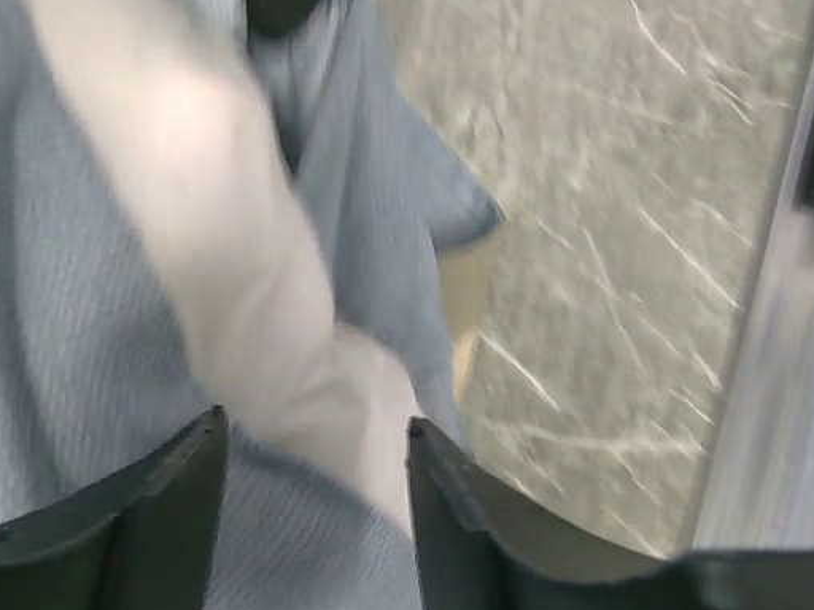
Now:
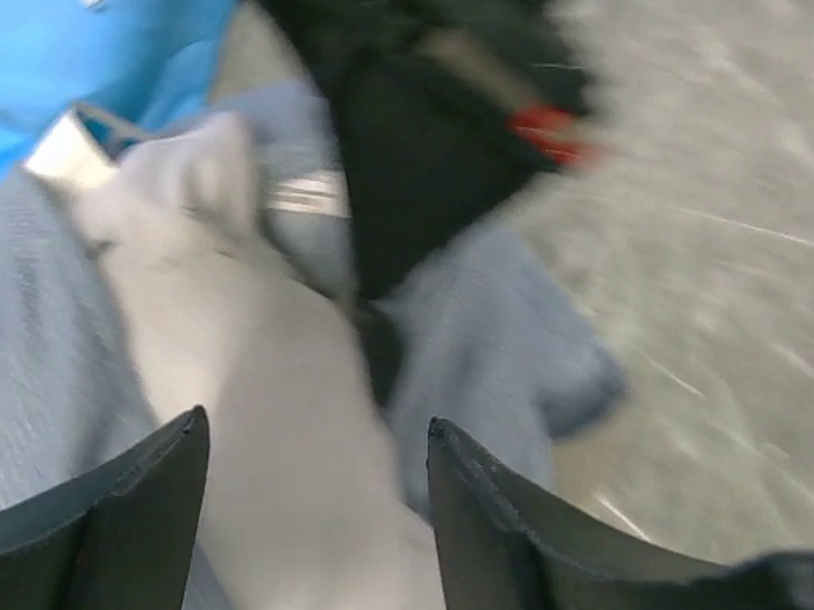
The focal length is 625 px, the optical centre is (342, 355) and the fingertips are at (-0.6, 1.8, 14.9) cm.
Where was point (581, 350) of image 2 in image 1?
[473, 203]
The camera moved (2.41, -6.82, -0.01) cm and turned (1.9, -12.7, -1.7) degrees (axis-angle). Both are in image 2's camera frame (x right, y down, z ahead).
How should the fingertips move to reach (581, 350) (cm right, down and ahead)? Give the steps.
In image 1: (473, 203)
Lens distortion: small
Without the rotation = (473, 203) rotated by (-1.9, 12.7, 1.7) degrees = (630, 221)
Disparity in y = 221 − 350 = -129 px
Pixels from centre = 221 − 355 = -134 px
Depth = (focal length × move down − pixels from centre × move ahead) ÷ disparity = (625 × (-6.82) − (-134) × (-0.01)) ÷ (-129) = (-4262.5 − 1.34) ÷ (-129) = -4263.84 ÷ (-129) = 33.1 cm
Right of the camera = (x − centre x) × depth ÷ focal length = (581 − 342) × 33.1 ÷ 625 = 12.7 cm
Down from the camera = (y − centre y) × depth ÷ focal length = (350 − 355) × 33.1 ÷ 625 = -0.3 cm
From the fingertips = (right, down, depth) − fingertips = (12.7, -0.3, 33.1) − (-0.6, 1.8, 14.9) = (13.3, -2.1, 18.2) cm
Between the fingers? no
